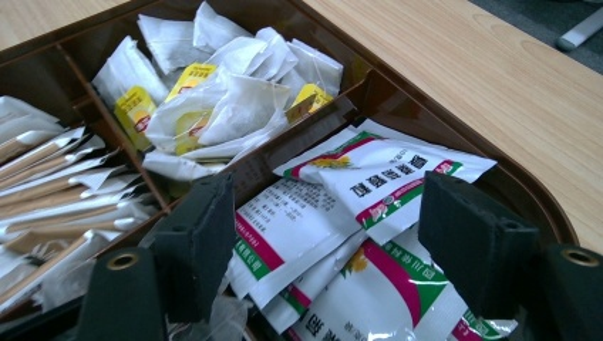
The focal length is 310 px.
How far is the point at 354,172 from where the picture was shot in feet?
0.467

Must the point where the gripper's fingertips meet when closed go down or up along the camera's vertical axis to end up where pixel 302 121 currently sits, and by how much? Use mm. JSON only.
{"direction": "up", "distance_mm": 33}

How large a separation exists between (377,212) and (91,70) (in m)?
0.188

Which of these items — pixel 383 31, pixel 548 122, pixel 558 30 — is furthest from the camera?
pixel 558 30

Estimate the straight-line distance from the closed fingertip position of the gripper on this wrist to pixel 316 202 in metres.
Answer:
0.039

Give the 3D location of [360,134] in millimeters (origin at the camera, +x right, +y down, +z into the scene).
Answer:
(35, -22, 181)

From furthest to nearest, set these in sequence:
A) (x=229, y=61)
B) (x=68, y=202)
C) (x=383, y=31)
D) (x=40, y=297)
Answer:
(x=383, y=31) > (x=229, y=61) > (x=68, y=202) > (x=40, y=297)

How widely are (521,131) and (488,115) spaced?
0.024m

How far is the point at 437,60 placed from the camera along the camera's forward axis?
25.3cm

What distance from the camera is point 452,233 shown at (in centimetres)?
8.0

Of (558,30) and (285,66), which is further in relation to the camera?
(558,30)

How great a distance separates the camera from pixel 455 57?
0.836 ft

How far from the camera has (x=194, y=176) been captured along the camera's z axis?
15.0cm

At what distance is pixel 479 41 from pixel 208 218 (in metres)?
0.288

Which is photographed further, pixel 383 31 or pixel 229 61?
pixel 383 31

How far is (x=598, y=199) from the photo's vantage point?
194 mm

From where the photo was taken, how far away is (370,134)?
0.179 meters

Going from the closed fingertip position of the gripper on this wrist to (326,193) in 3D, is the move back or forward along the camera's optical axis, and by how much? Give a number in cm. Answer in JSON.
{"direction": "forward", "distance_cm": 4.2}

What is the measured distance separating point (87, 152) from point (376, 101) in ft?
0.538

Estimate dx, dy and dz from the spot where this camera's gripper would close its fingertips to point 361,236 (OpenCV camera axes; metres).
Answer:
(0.018, 0.020, 0.021)

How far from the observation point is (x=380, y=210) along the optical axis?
0.128 m

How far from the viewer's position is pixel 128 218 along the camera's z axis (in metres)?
0.128

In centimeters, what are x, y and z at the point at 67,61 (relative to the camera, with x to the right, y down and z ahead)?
(-13.5, -6.4, 17.7)

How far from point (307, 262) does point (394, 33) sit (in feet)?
0.743

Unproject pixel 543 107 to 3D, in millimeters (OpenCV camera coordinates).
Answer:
(183, -48, 230)

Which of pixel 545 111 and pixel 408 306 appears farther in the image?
pixel 545 111
